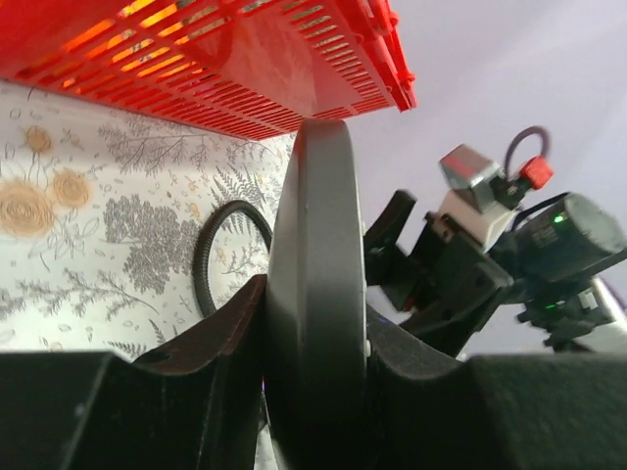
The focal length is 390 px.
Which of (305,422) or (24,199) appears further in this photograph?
(24,199)

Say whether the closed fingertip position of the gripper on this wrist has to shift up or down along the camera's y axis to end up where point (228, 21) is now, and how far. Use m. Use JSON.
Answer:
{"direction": "up", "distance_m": 0.147}

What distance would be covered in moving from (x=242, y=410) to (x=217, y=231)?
1.238ft

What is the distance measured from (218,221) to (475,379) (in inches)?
16.18

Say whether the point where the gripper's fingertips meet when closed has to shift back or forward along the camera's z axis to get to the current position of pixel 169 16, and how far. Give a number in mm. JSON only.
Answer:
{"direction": "forward", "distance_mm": 62}

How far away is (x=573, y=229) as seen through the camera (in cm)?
29.1

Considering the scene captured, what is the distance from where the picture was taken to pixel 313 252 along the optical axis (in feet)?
0.247

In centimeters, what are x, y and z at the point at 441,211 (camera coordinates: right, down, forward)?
(11.6, -2.3, 32.9)

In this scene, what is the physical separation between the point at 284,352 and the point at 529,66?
36.48 inches

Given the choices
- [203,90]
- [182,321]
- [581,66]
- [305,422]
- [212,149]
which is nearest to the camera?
[305,422]

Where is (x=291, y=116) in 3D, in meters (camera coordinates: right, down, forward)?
(-0.017, -0.149, 0.468)

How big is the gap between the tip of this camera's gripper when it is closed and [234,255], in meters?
0.326

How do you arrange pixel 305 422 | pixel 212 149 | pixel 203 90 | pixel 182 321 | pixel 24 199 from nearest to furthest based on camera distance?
pixel 305 422 → pixel 24 199 → pixel 203 90 → pixel 182 321 → pixel 212 149

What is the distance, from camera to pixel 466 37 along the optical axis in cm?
81.9

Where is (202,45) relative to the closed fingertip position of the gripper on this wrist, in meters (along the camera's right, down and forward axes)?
(-0.067, -0.145, 0.102)

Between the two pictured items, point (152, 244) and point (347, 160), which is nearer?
point (347, 160)

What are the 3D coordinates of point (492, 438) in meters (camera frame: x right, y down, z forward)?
(0.015, 0.016, 0.030)

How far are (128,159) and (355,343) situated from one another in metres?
0.332

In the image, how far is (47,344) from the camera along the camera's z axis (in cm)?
24.0

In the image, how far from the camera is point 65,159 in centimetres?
28.5

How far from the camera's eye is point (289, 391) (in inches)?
3.08

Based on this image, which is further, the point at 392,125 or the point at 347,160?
the point at 392,125

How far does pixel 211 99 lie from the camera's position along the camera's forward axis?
354mm

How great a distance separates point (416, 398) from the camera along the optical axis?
4.6 centimetres

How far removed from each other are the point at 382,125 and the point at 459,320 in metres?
0.713

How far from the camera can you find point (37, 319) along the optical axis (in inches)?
9.40
